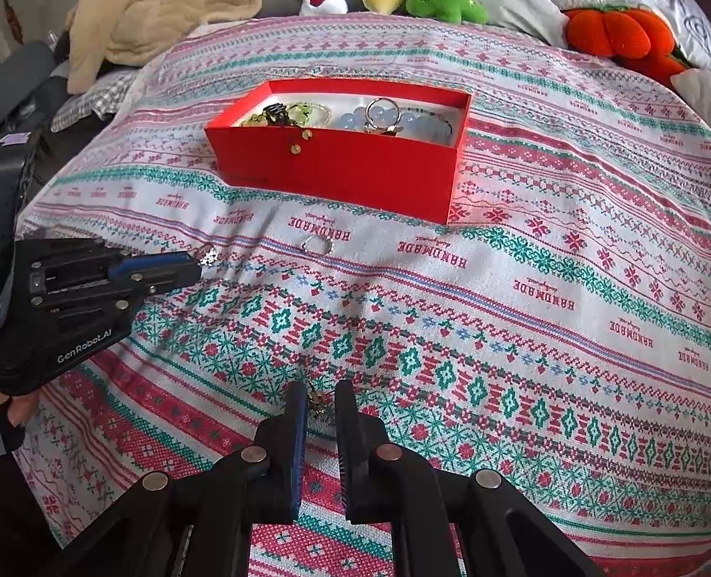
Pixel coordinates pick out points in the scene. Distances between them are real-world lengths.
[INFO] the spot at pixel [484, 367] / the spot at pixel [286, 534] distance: 118 millimeters
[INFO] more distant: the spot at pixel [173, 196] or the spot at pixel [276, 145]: The spot at pixel [173, 196]
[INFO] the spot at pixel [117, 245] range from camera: 217 millimeters
